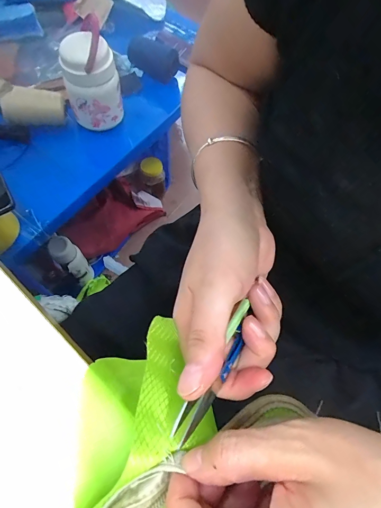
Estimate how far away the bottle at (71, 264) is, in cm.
86.4
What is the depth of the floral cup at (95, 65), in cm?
56.8
